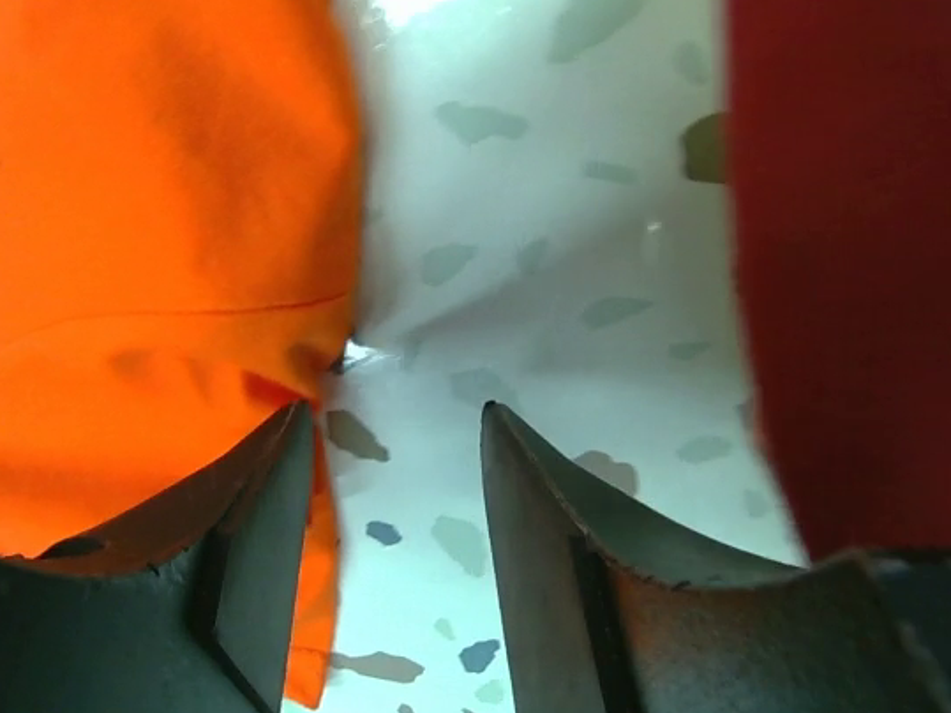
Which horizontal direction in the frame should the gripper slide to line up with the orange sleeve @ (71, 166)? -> Left
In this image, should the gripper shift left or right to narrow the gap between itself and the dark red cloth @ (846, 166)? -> Right
